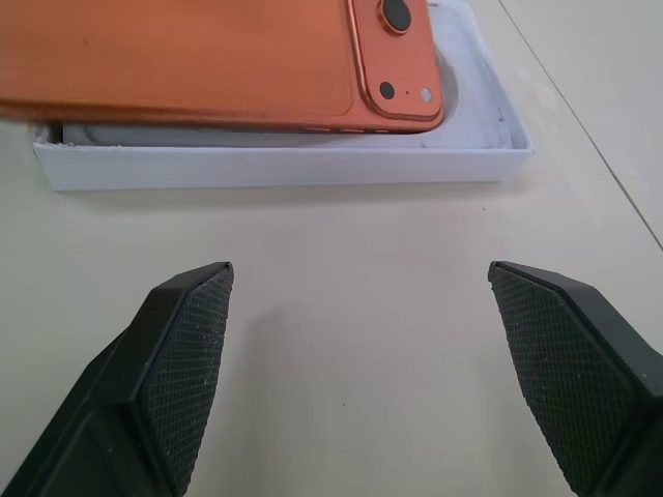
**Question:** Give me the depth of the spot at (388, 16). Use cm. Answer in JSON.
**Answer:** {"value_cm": 16.6}

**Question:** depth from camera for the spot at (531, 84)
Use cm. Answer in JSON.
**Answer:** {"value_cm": 24.9}

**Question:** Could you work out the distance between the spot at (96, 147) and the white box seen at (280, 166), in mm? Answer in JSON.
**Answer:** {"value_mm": 58}

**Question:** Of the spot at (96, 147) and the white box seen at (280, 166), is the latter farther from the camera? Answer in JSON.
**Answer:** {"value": true}

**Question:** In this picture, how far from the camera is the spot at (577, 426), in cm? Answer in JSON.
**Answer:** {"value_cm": 6.7}

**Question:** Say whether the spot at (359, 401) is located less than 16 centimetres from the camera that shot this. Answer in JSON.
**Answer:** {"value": true}

